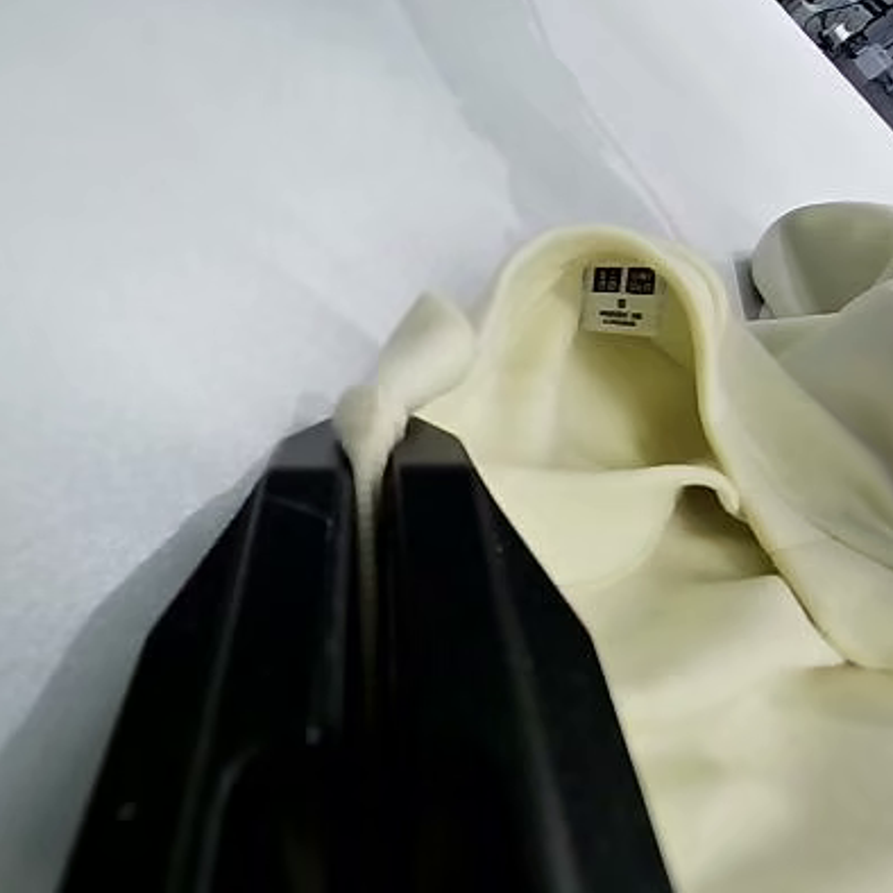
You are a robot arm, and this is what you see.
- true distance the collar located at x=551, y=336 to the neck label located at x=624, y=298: 16 millimeters
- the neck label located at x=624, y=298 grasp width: 14 millimeters
